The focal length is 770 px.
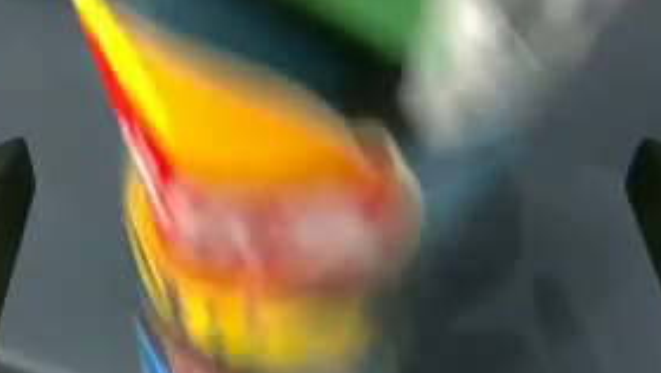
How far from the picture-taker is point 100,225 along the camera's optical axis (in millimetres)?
243

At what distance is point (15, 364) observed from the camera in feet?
0.700

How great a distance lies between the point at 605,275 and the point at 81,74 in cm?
19.3

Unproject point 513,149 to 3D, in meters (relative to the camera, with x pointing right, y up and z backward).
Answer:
(0.065, 0.013, -0.284)

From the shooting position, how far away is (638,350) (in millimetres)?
247

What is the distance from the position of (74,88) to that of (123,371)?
10.9 cm

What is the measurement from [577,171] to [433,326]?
0.278 ft

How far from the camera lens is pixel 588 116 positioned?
0.298 metres

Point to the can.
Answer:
[270,291]

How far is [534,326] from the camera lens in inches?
9.69

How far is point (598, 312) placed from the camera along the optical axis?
0.828 feet

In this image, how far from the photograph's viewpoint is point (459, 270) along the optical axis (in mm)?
253

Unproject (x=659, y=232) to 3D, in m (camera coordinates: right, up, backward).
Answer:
(0.050, -0.007, -0.123)

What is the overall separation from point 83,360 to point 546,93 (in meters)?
0.193

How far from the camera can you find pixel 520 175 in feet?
0.914
